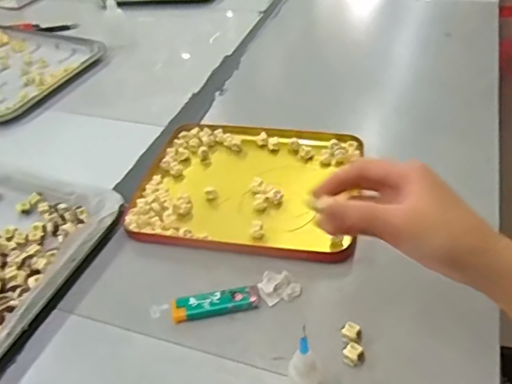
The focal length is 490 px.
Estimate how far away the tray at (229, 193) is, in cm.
57.0
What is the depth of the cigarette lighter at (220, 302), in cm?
45.2
